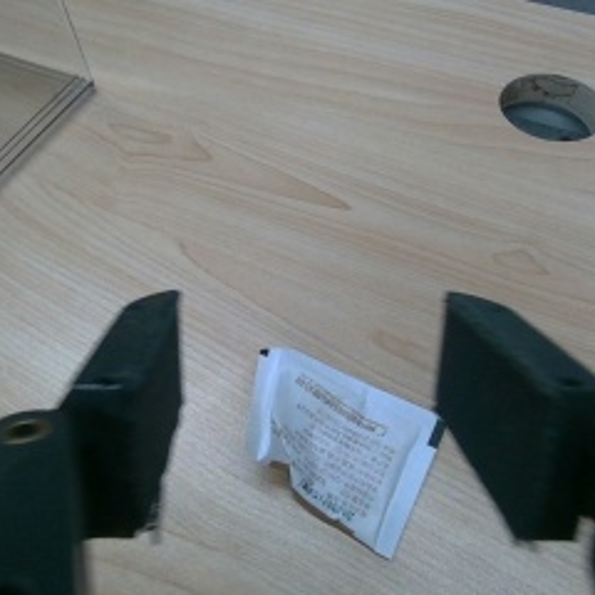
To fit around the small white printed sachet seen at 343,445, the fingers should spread 5.8 cm.
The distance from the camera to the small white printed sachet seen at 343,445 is 17.8 cm.
